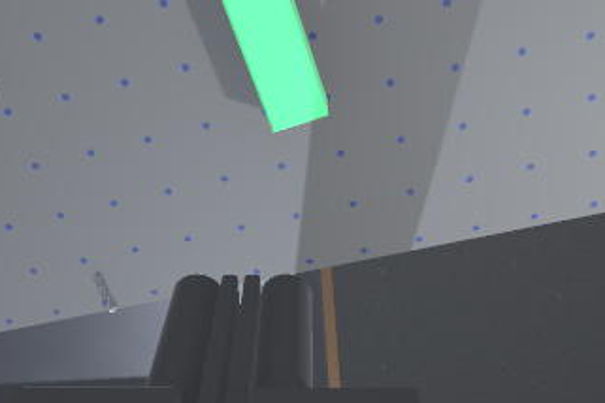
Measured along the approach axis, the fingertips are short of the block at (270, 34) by 20.5 cm.
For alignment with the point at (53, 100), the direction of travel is left.
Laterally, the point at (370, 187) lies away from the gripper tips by 4.8 cm to the right.
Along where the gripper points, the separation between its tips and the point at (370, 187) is 23.4 cm.
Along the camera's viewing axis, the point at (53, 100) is 33.0 cm out.
